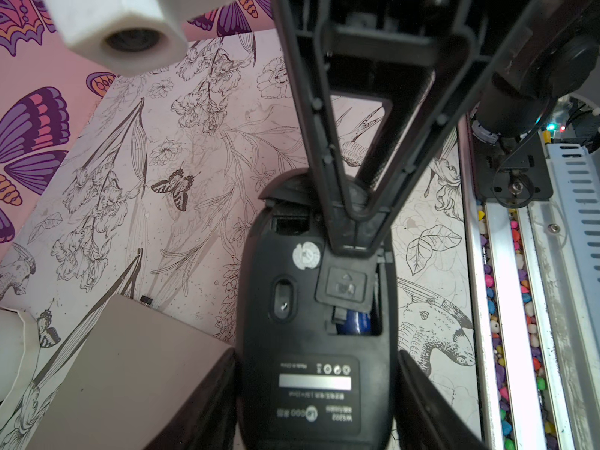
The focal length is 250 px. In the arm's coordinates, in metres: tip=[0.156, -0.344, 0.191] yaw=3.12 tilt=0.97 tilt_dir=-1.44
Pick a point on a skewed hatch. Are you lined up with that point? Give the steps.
Skewed hatch: pixel (344, 284)
Where the gripper would land if it went straight down: (318, 363)
Gap right in the image ≈ 0.014 m
Gap up in the image ≈ 0.021 m
Image right, in the arm's axes = (cos(yaw), sin(yaw)) = (cos(3.12), sin(3.12)) = (-1.000, 0.022)
Image up, in the arm's axes = (-sin(yaw), cos(yaw)) = (-0.022, -1.000)
Move = gap right * image right + gap up * image up = 0.014 * (-1.000, 0.022) + 0.021 * (-0.022, -1.000) = (-0.014, -0.021) m
New position = tip + move = (0.156, -0.344) + (-0.014, -0.021) = (0.142, -0.365) m
Distance to move = sqrt((-0.014)^2 + (-0.021)^2) = 0.025 m
Lined up (within 0.02 m)? 0.025 >= 0.02, so no
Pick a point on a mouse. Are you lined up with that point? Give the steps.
Mouse: pixel (303, 335)
Where the gripper would land if it went straight down: (318, 363)
Gap right in the image ≈ 0.000 m
Gap up in the image ≈ 0.007 m
Image right, in the arm's axes = (cos(yaw), sin(yaw)) = (cos(3.12), sin(3.12)) = (-1.000, 0.022)
Image up, in the arm's axes = (-sin(yaw), cos(yaw)) = (-0.022, -1.000)
Move = gap right * image right + gap up * image up = 0.000 * (-1.000, 0.022) + 0.007 * (-0.022, -1.000) = (0.000, -0.007) m
New position = tip + move = (0.156, -0.344) + (0.000, -0.007) = (0.156, -0.351) m
Distance to move = sqrt(0.000^2 + (-0.007)^2) = 0.007 m
Lined up (within 0.02 m)? 0.007 < 0.02, so yes
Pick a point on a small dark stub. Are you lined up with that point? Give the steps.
Small dark stub: pixel (146, 299)
Where the gripper would land if it went straight down: (318, 363)
Gap right in the image ≈ -0.263 m
Gap up in the image ≈ 0.067 m
Image right, in the arm's axes = (cos(yaw), sin(yaw)) = (cos(3.12), sin(3.12)) = (-1.000, 0.022)
Image up, in the arm's axes = (-sin(yaw), cos(yaw)) = (-0.022, -1.000)
Move = gap right * image right + gap up * image up = -0.263 * (-1.000, 0.022) + 0.067 * (-0.022, -1.000) = (0.262, -0.073) m
New position = tip + move = (0.156, -0.344) + (0.262, -0.073) = (0.418, -0.417) m
Distance to move = sqrt(0.262^2 + (-0.073)^2) = 0.272 m
Lined up (within 0.02 m)? 0.272 >= 0.02, so no
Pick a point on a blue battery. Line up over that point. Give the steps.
Blue battery: pixel (354, 324)
Where the gripper would land if it went straight down: (318, 363)
Gap right in the image ≈ 0.016 m
Gap up in the image ≈ 0.010 m
Image right, in the arm's axes = (cos(yaw), sin(yaw)) = (cos(3.12), sin(3.12)) = (-1.000, 0.022)
Image up, in the arm's axes = (-sin(yaw), cos(yaw)) = (-0.022, -1.000)
Move = gap right * image right + gap up * image up = 0.016 * (-1.000, 0.022) + 0.010 * (-0.022, -1.000) = (-0.016, -0.010) m
New position = tip + move = (0.156, -0.344) + (-0.016, -0.010) = (0.140, -0.354) m
Distance to move = sqrt((-0.016)^2 + (-0.010)^2) = 0.019 m
Lined up before moving (within 0.02 m)? 0.019 < 0.02, so yes
